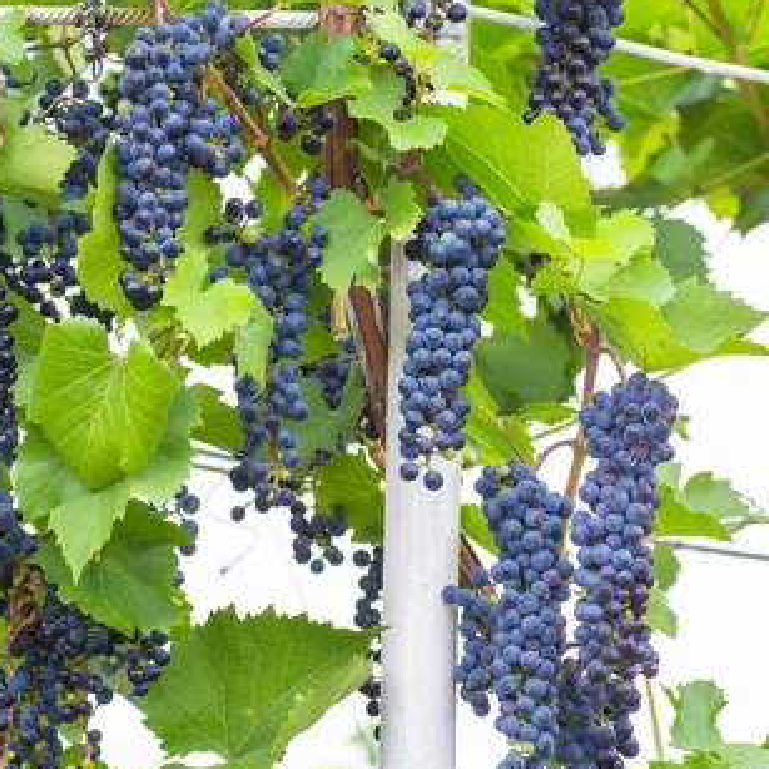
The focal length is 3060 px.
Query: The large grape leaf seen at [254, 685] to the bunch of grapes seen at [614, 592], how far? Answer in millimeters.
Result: It comes to 228 mm.
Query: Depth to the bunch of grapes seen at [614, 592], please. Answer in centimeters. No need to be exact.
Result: About 142 cm from the camera.
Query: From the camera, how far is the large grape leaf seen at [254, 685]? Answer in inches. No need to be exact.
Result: It's about 61 in away.
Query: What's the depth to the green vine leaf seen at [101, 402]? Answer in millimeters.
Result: Somewhere near 1461 mm.
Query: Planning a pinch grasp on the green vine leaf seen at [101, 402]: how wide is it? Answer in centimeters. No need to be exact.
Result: Something like 8 cm.
